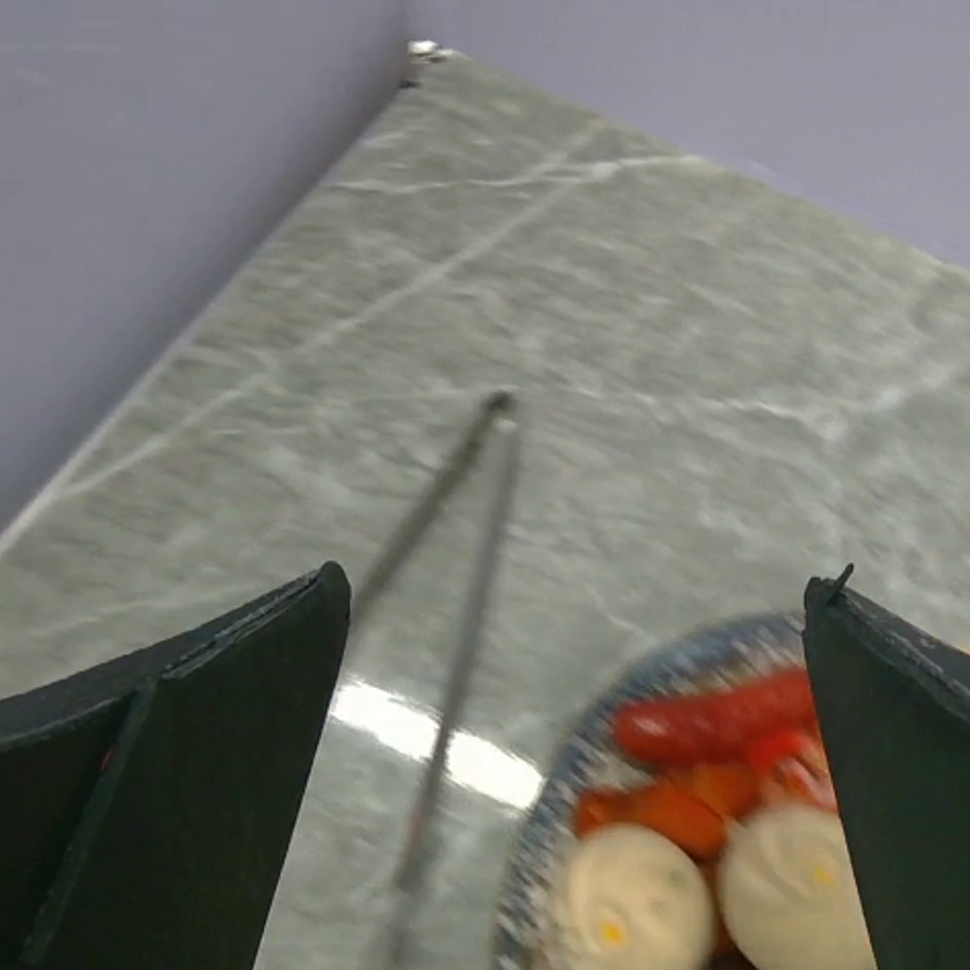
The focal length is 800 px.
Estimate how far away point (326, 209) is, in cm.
45.6
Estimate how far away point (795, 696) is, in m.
0.33
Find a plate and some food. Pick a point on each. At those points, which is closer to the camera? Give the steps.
Plate: at (719, 655), depth ≈ 35.1 cm
Food: at (633, 901), depth ≈ 27.1 cm
Compare the depths: 27.1 < 35.1
Answer: food
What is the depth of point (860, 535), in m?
0.41
